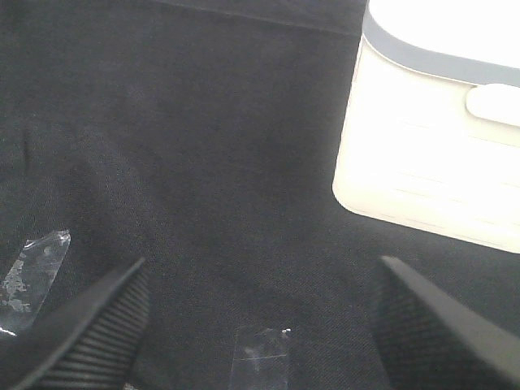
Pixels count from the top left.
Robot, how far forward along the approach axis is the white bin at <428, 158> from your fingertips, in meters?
About 0.21 meters, forward only.
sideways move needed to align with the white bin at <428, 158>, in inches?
It's 6 inches to the right.
